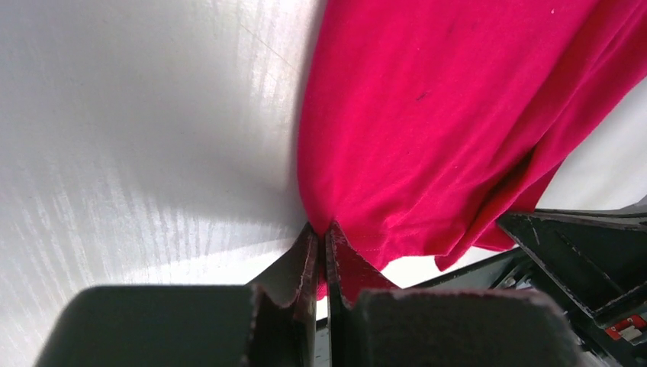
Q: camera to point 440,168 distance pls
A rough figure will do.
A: 16 centimetres
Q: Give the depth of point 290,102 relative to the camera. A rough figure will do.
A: 10 centimetres
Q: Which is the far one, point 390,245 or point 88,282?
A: point 390,245
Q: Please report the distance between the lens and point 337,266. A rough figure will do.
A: 9 centimetres
